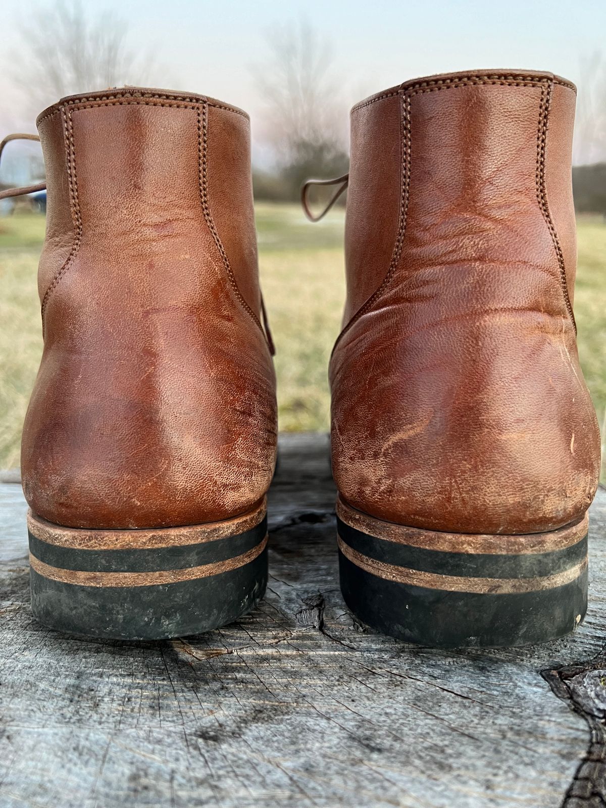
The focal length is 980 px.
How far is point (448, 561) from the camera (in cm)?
27.5
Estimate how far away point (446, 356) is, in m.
0.279
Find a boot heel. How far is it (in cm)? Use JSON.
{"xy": [463, 583], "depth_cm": 27.4}
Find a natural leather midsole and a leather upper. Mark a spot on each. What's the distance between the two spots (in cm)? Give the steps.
Natural leather midsole: at (464, 538), depth ~ 27.3 cm
Leather upper: at (148, 317), depth ~ 28.7 cm
Difference across the image ~ 11.0 cm
Depth difference = 28.7 - 27.3 = 1.4 cm
Straight-line distance = sqrt(difference across the image**2 + depth difference**2) = sqrt(11.0**2 + 1.4**2) = 11.1 cm
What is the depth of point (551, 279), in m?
0.287
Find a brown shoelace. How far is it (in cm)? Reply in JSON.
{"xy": [333, 200], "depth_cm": 40.0}
